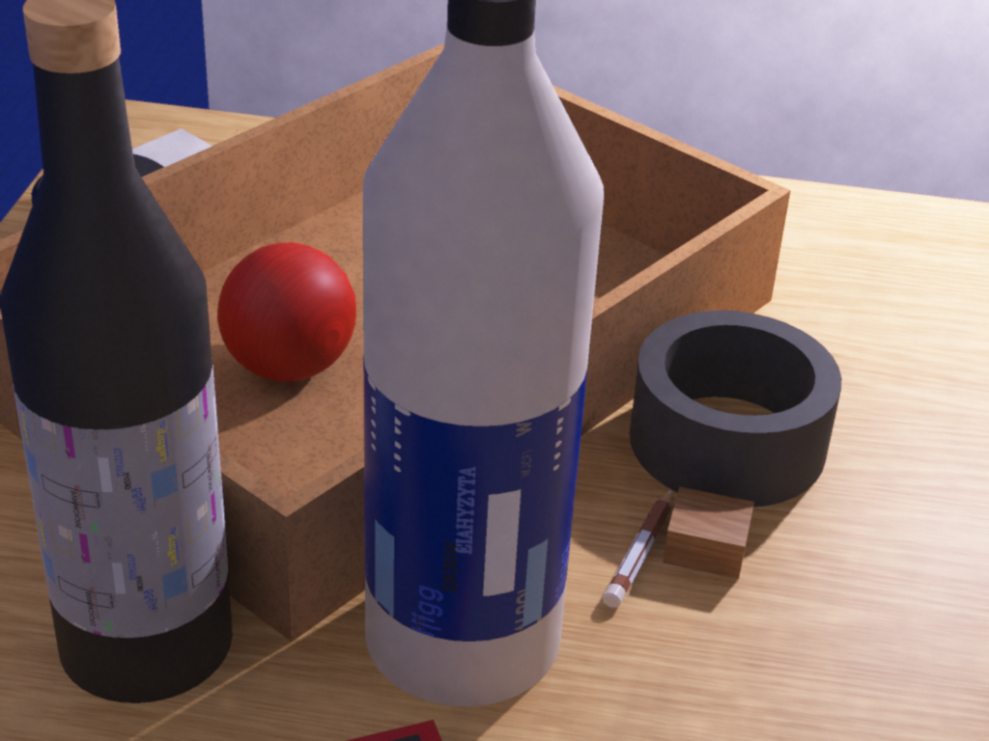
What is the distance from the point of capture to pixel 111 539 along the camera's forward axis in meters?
0.64

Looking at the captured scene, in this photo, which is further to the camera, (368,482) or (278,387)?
(278,387)

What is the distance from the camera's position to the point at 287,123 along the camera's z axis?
37.52 inches

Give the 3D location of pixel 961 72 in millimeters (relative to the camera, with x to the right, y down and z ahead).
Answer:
(367, -234, 1286)

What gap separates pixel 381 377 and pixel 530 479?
7.1 centimetres

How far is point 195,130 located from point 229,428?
32.2cm

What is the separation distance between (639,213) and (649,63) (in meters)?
0.37

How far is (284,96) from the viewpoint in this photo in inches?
55.06

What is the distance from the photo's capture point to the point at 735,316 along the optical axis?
861mm

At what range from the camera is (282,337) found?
2.715 feet

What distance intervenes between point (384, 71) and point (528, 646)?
0.44m

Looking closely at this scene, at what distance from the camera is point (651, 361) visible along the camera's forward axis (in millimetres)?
826

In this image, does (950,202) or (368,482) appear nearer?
(368,482)

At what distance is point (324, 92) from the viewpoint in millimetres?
1390

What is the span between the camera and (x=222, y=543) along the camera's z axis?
0.69 meters

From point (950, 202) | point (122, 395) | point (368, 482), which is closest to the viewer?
point (122, 395)

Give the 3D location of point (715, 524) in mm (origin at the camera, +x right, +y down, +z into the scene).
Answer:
(104, 73, 770)
